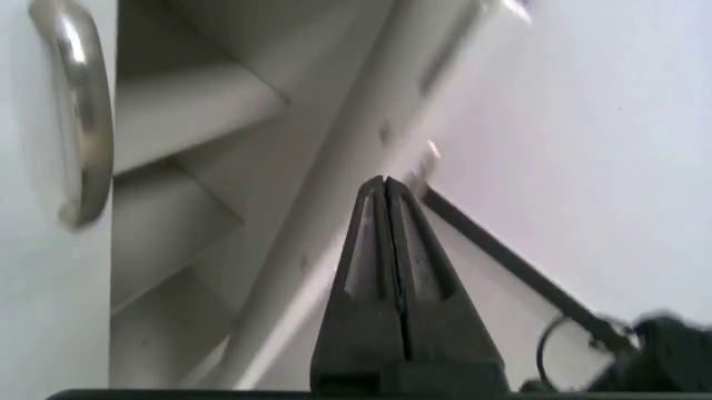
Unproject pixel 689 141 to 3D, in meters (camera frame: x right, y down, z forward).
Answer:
(0.711, -0.128, 0.750)

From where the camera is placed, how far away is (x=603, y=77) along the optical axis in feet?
2.575

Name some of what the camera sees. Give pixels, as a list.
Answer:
- shelves (190, 106)

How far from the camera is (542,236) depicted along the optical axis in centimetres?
102.3

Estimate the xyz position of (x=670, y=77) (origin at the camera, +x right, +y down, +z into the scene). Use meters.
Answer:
(0.650, -0.256, 0.727)

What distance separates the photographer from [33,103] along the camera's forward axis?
5.06 inches

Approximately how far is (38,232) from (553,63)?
0.946 metres

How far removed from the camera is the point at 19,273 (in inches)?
6.27

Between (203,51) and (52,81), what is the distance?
0.306 metres

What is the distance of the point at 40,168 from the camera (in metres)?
0.141

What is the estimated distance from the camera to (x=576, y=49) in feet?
2.598

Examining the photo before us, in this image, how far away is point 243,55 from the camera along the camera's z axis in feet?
1.327

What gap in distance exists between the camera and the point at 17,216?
0.143 metres

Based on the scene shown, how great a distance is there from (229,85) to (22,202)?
275 mm
